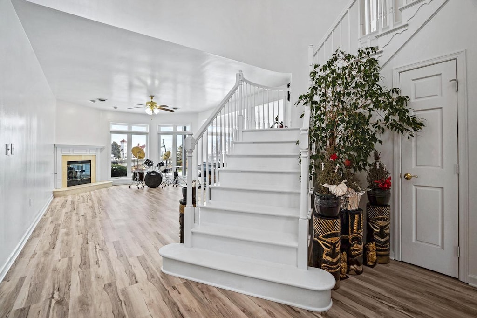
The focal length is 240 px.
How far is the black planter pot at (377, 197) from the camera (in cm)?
244.9
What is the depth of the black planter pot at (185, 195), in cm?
267.4
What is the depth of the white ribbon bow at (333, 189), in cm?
198.7
